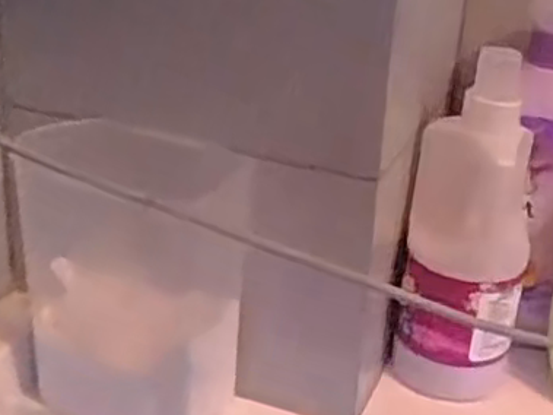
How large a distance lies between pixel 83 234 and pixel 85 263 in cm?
2.3

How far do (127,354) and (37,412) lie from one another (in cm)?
7.7

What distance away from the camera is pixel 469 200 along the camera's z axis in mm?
700

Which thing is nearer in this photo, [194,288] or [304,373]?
[194,288]

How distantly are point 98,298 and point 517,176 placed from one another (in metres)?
0.35

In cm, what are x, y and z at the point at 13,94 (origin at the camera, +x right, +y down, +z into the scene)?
(-20.3, -8.8, 69.2)

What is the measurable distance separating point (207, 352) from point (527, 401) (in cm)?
26.2

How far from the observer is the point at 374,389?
744 mm

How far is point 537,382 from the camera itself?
70.2 centimetres

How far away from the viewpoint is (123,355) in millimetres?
701

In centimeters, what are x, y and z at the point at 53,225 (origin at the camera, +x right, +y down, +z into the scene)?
(-16.8, 1.3, 67.8)

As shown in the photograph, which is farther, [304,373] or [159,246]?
[304,373]

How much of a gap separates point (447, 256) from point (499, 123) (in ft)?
0.41

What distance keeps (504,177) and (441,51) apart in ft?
0.46

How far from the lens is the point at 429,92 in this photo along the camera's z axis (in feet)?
2.72

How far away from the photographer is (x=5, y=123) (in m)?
0.70

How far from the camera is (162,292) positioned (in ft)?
2.26

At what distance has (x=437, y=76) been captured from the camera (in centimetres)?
80.4

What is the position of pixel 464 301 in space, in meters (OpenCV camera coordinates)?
(0.150, 0.075, 0.685)

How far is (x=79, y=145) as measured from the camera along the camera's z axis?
659 mm
